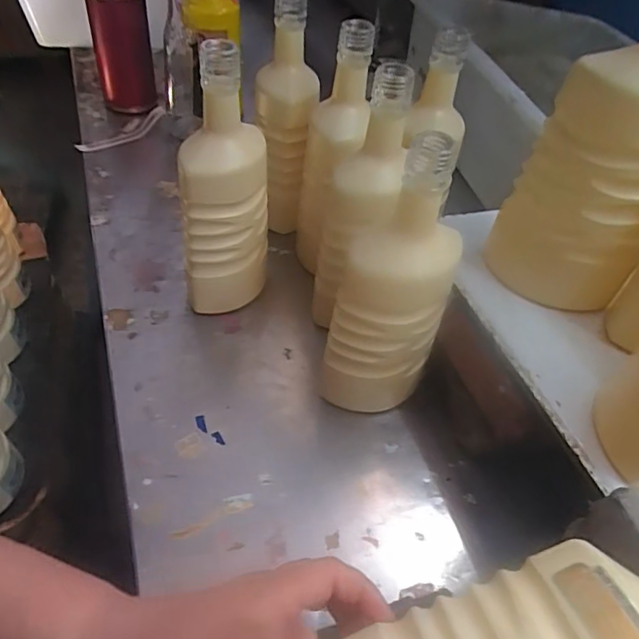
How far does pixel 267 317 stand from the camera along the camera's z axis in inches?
22.52

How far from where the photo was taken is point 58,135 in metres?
1.30

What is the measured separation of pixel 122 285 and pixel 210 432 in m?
0.20

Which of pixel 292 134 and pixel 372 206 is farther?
pixel 292 134

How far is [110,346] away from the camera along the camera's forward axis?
0.51 meters

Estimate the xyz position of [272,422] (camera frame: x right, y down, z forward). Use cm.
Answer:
(-4.2, 9.4, 47.5)

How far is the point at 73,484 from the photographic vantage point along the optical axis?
80.9 centimetres

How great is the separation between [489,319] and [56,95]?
4.391 ft

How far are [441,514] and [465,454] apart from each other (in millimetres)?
63

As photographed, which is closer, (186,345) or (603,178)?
(603,178)

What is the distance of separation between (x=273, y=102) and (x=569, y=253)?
336mm

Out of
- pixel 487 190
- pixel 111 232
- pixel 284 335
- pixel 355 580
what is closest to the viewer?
pixel 355 580

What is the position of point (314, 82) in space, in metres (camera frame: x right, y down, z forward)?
(-0.006, -0.240, 0.532)

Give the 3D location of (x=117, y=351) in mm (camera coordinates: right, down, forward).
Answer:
(-194, 31, 503)

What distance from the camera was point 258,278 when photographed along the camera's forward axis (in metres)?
0.55

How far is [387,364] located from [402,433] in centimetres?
8.2

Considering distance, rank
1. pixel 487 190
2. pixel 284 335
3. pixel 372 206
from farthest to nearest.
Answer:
pixel 487 190
pixel 284 335
pixel 372 206

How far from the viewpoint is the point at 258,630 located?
255 millimetres

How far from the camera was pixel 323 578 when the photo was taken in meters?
0.28

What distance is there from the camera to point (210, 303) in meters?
0.53

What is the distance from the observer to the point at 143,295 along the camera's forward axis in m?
0.56

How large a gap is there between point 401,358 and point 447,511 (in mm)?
131

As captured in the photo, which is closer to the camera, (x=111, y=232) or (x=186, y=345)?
(x=186, y=345)
